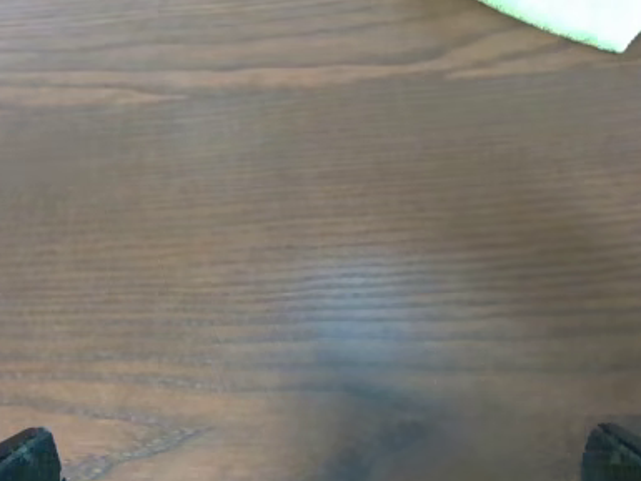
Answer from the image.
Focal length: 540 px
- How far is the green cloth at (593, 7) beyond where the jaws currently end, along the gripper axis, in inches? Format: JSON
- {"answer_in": 9.8}
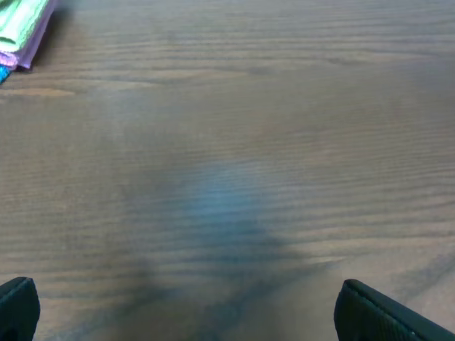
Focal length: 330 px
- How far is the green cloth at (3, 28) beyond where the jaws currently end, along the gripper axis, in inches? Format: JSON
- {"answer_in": 8.5}
